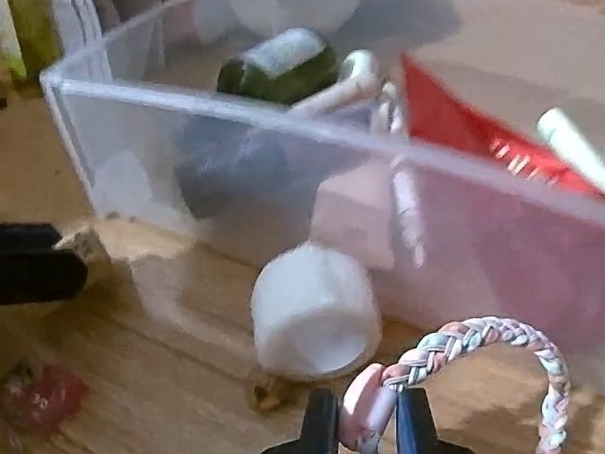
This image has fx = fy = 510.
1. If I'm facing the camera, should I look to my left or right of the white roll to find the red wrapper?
Right
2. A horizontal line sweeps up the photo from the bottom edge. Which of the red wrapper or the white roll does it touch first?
The red wrapper
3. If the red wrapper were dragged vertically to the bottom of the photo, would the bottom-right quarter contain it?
No
